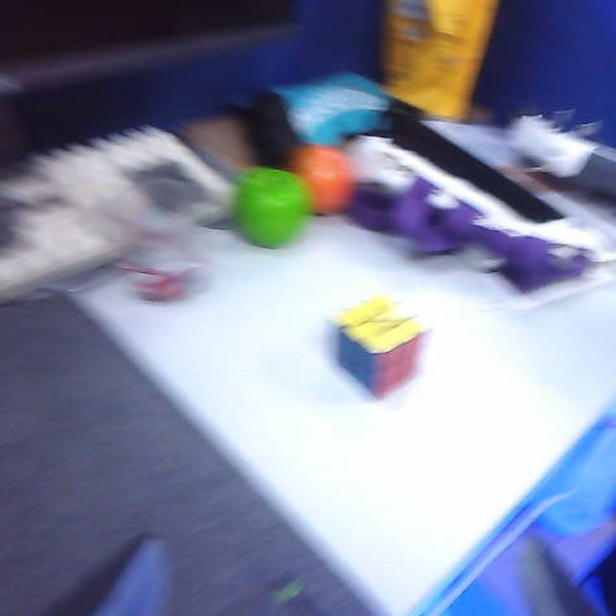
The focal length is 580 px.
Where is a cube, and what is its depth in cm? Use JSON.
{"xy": [379, 336], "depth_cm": 46.5}
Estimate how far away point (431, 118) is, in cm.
76.5
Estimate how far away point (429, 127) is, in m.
0.730
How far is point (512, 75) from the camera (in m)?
0.865
